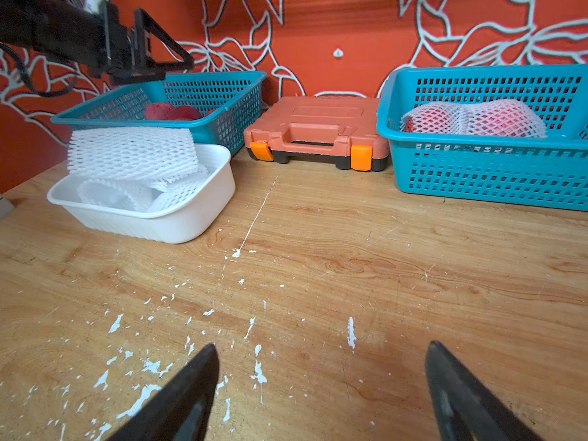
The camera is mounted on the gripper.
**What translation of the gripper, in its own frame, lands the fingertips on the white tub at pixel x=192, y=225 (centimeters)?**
left 18.0 cm; down 7.3 cm; forward 22.8 cm

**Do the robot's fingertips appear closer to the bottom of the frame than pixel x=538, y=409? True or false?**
false

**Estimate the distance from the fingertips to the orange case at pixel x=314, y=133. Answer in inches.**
15.9 in

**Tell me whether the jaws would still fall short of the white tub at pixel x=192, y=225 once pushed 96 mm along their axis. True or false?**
true

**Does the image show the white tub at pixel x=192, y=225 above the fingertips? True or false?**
true

